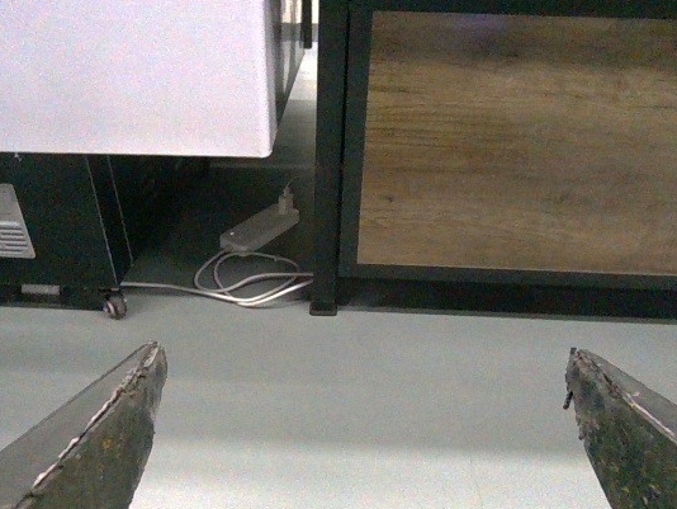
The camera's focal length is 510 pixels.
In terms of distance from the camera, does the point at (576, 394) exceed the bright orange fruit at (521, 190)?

The camera can't see the bright orange fruit from here.

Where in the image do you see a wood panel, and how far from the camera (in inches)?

(524, 136), 30.8 in

